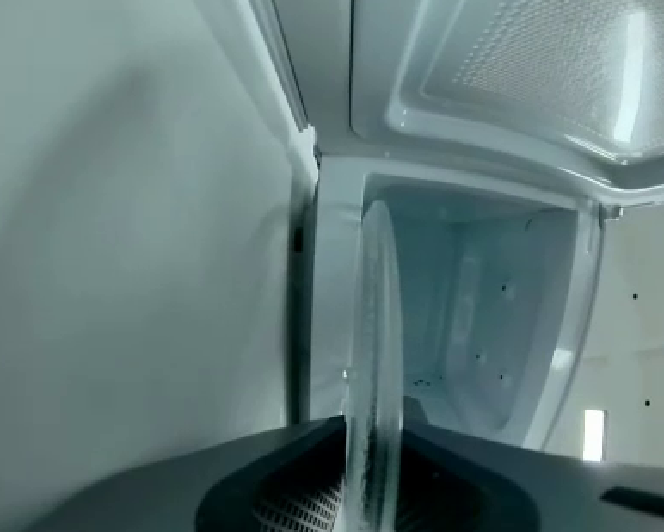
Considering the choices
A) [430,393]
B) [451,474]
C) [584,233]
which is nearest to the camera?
[451,474]

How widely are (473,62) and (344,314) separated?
0.473 ft

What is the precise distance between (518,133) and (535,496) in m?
0.147

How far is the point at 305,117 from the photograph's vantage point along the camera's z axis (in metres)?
0.110

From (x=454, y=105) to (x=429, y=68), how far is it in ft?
0.088

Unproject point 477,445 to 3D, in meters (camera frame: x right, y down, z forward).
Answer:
(0.045, 0.057, 0.063)

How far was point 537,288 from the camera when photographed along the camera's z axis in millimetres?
196

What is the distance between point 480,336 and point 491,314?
0.041m

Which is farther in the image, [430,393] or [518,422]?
[430,393]

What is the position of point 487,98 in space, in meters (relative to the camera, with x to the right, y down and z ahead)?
(0.063, -0.072, 0.088)

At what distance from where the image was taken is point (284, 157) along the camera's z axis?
14.8 cm

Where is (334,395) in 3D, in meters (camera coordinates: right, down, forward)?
(0.000, 0.090, 0.168)

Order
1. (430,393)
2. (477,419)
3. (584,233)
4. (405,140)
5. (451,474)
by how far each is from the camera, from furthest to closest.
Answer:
(430,393), (477,419), (584,233), (405,140), (451,474)

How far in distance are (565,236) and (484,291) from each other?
0.176 m

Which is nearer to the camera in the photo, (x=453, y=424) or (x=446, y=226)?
(x=453, y=424)

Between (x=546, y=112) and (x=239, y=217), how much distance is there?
13.9 centimetres

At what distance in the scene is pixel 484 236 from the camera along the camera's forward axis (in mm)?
318

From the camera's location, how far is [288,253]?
0.577 feet

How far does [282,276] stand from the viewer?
16.6 centimetres

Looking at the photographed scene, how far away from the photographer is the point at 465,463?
0.183ft

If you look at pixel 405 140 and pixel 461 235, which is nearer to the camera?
pixel 405 140

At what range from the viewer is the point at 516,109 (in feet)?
0.291

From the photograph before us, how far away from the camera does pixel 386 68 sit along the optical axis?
7.1cm
